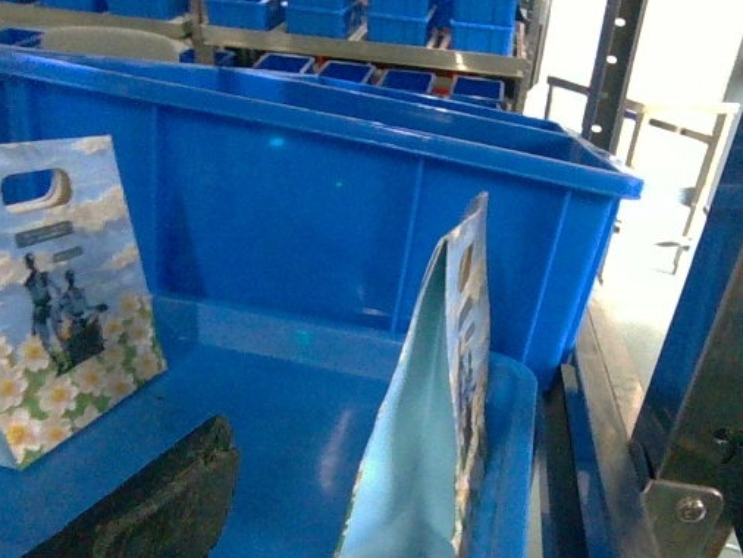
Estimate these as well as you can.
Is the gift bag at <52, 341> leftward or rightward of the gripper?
Left.
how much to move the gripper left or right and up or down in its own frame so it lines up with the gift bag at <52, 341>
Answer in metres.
0.215 metres left; 0.108 metres down.
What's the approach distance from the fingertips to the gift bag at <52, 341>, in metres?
0.184 metres.
